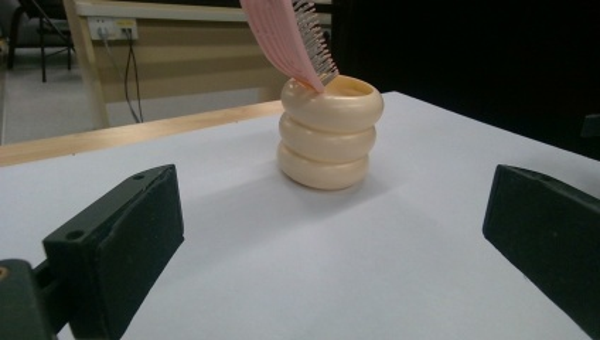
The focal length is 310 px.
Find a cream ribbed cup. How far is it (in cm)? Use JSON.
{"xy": [327, 121], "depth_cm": 27.3}
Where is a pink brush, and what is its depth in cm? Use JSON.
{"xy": [282, 19], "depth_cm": 22.2}
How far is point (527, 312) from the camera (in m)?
0.214
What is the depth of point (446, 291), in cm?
22.3
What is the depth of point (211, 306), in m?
0.194
